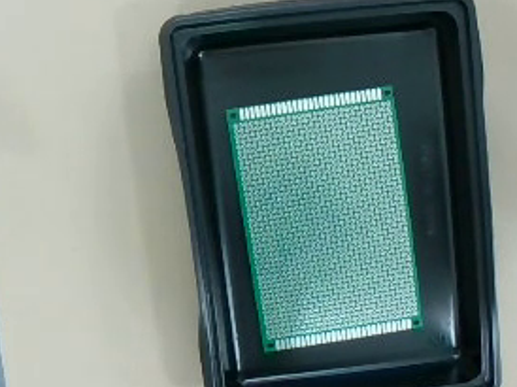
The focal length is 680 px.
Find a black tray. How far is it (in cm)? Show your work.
Location: (197, 233)
Edges: (189, 224), (488, 189)
Span in the image = √((488 − 189)² + (224 − 189)²) = 301 px
True span ≈ 13.5 cm
Depth = focal length × true span / span in the image = 680 × 13.5 / 301 = 30.5 cm
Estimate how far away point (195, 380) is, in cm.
33.8
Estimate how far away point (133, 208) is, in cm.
32.6
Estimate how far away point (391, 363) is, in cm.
33.1
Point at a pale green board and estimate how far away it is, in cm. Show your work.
Location: (321, 221)
Edges: (309, 99), (346, 339)
Span in the image = √((346 − 309)² + (339 − 99)²) = 243 px
True span ≈ 11.9 cm
Depth = focal length × true span / span in the image = 680 × 11.9 / 243 = 33.3 cm
